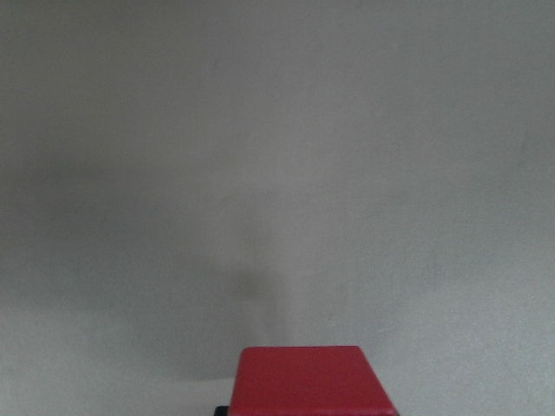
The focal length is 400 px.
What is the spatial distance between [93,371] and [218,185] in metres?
0.113

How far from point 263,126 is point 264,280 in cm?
8.0

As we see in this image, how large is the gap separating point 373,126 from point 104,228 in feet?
0.488

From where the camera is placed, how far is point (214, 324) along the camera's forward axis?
0.208 meters

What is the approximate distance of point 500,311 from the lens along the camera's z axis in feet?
0.725

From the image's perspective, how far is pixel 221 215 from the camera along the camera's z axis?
0.684 ft

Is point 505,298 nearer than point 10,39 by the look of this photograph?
No

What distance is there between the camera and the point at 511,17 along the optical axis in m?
0.221

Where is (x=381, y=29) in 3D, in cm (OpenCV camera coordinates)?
(5.5, -9.6, 21.5)

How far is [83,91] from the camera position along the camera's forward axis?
0.666 ft

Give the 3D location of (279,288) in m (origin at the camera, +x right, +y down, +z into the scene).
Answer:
(0.001, 0.041, 0.211)

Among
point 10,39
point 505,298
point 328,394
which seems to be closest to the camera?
point 328,394

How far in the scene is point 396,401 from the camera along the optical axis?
0.708 feet

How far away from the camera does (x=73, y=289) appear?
0.202 meters

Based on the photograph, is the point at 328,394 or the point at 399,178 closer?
the point at 328,394

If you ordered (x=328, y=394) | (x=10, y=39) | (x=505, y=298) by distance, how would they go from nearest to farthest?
(x=328, y=394) < (x=10, y=39) < (x=505, y=298)

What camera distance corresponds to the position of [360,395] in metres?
0.122

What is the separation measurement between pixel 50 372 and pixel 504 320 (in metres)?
0.240

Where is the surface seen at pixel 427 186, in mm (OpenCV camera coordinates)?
(81, -13, 218)

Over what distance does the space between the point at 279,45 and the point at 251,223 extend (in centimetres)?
9.4

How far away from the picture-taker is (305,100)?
21.2cm

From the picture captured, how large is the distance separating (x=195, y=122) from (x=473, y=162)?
15.0cm
